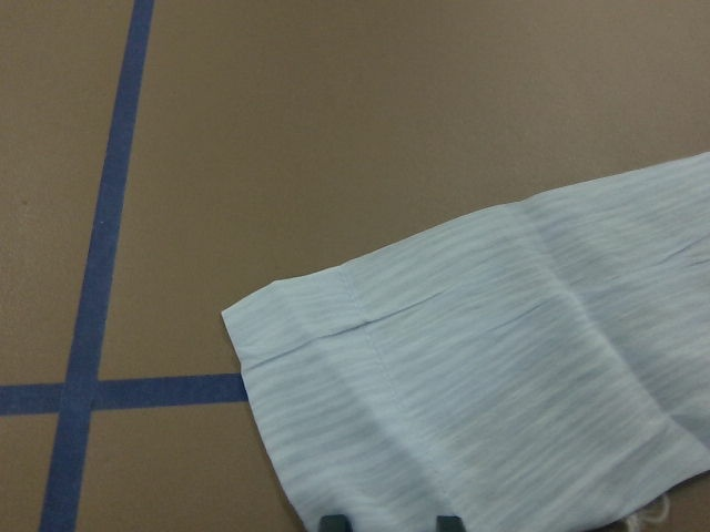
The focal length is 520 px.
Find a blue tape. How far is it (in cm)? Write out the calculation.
Pixel: (195, 388)
Opposite edges: (96, 396), (243, 387)
Size in the image = sqrt((243 - 96)^2 + (396 - 387)^2) = 147 px
True size: about 4.7 cm
Distance from the camera = focal length * true size / size in the image = 520 * 4.7 / 147 = 16.6 cm
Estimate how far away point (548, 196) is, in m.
0.233
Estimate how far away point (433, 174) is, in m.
0.233
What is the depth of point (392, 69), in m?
0.266
